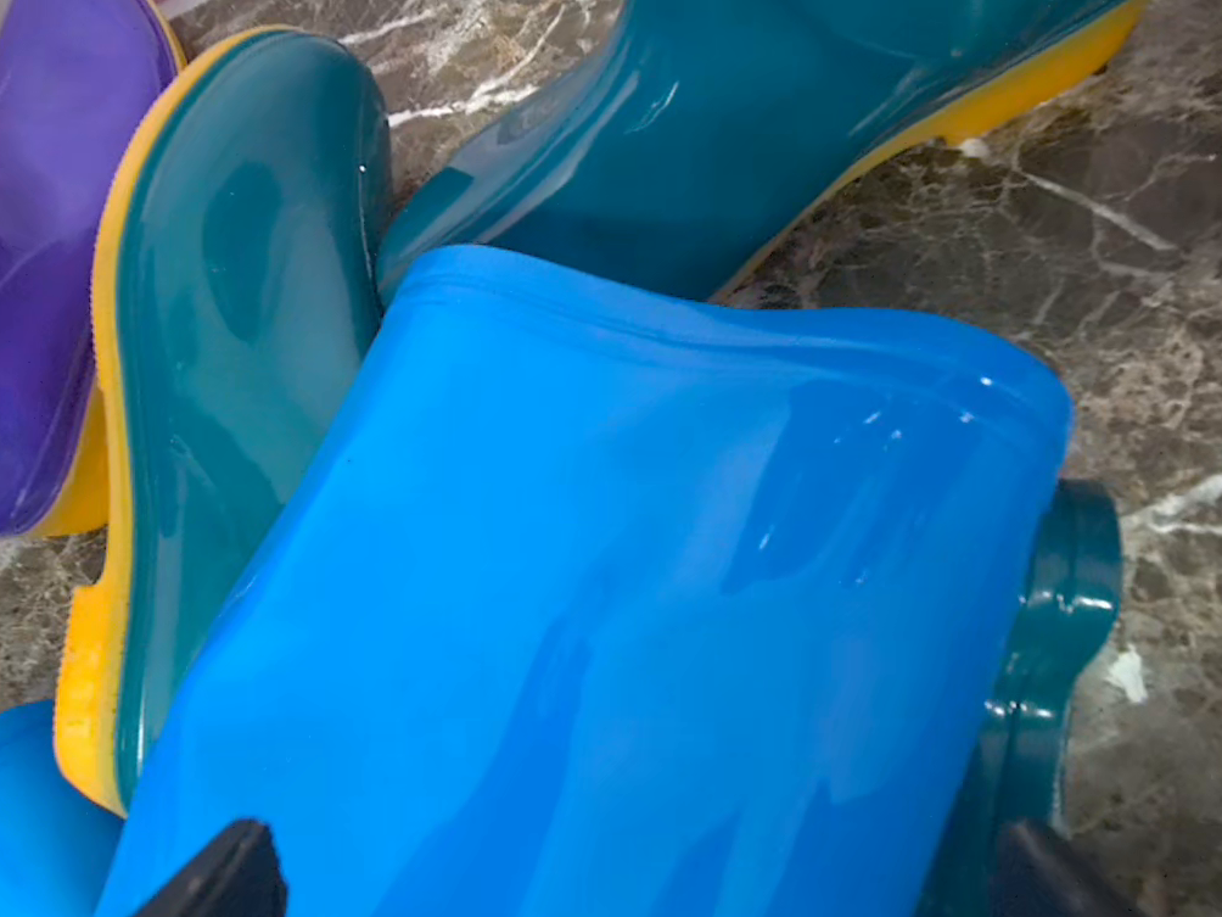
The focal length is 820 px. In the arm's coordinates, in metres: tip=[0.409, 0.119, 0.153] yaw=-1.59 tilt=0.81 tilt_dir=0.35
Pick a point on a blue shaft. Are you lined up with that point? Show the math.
Blue shaft: pixel (605, 552)
Where the gripper would land, going straight down: (701, 819)
Error right in the image: about -0.023 m
Error up in the image: about 0.040 m
Image right, in the arm's axes = (cos(yaw), sin(yaw)) = (cos(-1.59), sin(-1.59)) = (-0.019, -1.000)
Image up, in the arm's axes = (-sin(yaw), cos(yaw)) = (1.000, -0.019)
Move = error right * image right + error up * image up = -0.023 * (-0.019, -1.000) + 0.040 * (1.000, -0.019) = (0.040, 0.022) m
New position = tip + move = (0.409, 0.119) + (0.040, 0.022) = (0.449, 0.141) m
Distance to move = sqrt(0.040^2 + 0.022^2) = 0.046 m
Lined up (within 0.02 m)? 0.046 >= 0.02, so no
